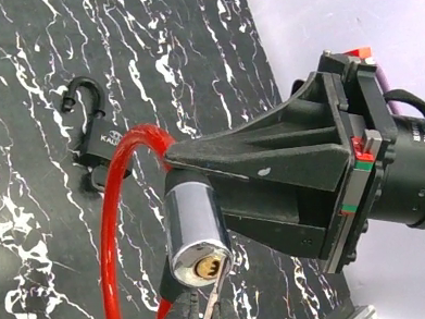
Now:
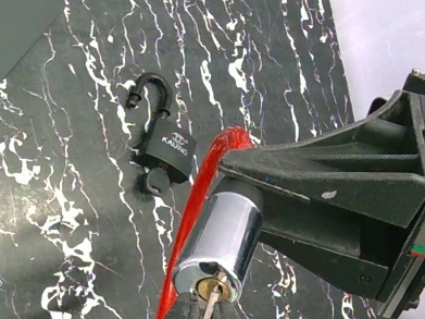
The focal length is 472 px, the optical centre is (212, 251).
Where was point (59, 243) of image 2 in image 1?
[14, 248]
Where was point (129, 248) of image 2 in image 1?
[84, 245]
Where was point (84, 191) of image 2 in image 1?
[32, 196]
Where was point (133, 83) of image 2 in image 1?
[65, 88]
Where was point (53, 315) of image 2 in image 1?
[19, 317]
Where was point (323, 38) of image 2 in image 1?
[242, 28]
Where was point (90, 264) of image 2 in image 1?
[48, 264]
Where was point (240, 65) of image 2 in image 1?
[167, 61]
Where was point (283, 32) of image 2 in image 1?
[203, 26]
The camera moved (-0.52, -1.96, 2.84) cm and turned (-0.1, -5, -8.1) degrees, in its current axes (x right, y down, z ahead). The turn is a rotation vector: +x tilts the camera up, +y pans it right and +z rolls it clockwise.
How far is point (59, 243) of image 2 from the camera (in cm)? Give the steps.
Same point in image 1: (14, 248)
Lens distortion: small
Corrected for the turn = (14, 248) rotated by (0.1, 5, 8.1) degrees = (63, 223)
Parallax in y = 223 - 243 = -20 px
Pixels from centre = 223 - 251 = -28 px
Depth = (focal length * move down - pixels from centre * move ahead) / parallax = (472 * (-1.96) - (-28) * 2.84) / (-20) = (-925.12 - (-79.52)) / (-20) = -845.6 / (-20) = 42.3 cm
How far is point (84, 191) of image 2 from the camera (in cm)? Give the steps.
Same point in image 1: (32, 196)
Lens distortion: small
Corrected for the turn = (32, 196) rotated by (0.1, 5, 8.1) degrees = (87, 175)
Parallax in y = 175 - 191 = -16 px
Pixels from centre = 175 - 251 = -76 px
Depth = (focal length * move down - pixels from centre * move ahead) / parallax = (472 * (-1.96) - (-76) * 2.84) / (-16) = (-925.12 - (-215.84)) / (-16) = -709.28 / (-16) = 44.3 cm
